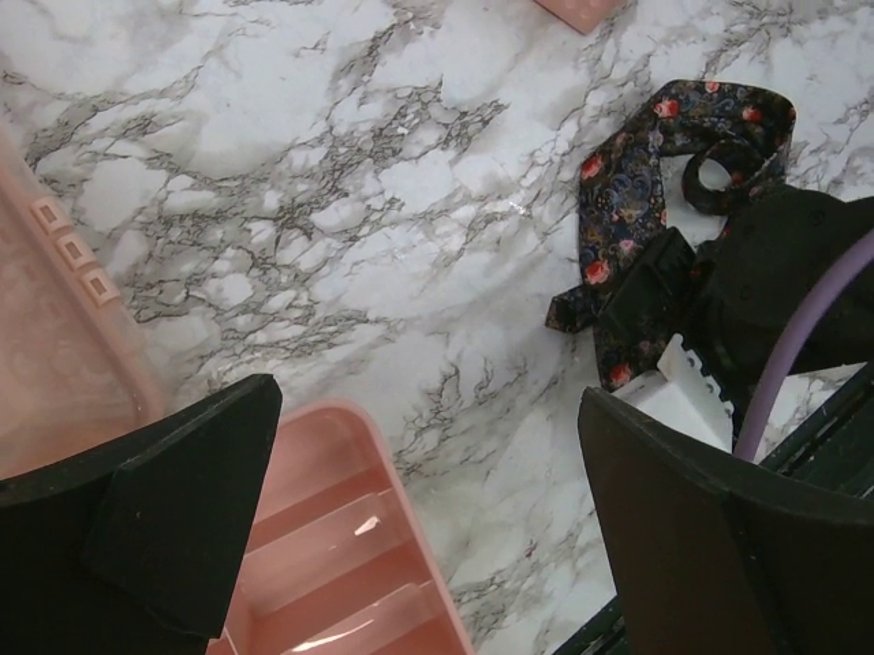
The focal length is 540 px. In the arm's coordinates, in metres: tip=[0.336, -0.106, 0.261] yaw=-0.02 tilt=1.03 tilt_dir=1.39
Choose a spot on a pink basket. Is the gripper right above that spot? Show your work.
Pink basket: pixel (342, 579)
Going straight down, the gripper lands at: (359, 403)
Offset right in the picture ≈ -0.002 m
Offset up in the picture ≈ -0.118 m
Picture right, in the arm's axes = (cos(yaw), sin(yaw)) = (cos(-0.02), sin(-0.02)) = (1.000, -0.020)
Picture up, in the arm's axes = (-sin(yaw), cos(yaw)) = (0.020, 1.000)
Move = offset right × picture right + offset up × picture up = -0.002 × (1.000, -0.020) + (-0.118) × (0.020, 1.000) = (-0.004, -0.118) m
Target = tip + move = (0.336, -0.106) + (-0.004, -0.118) = (0.332, -0.224) m
Length of the move = √((-0.004)² + (-0.118)²) = 0.118 m
Lined up (within 0.02 m)? 0.118 ≥ 0.02, so no
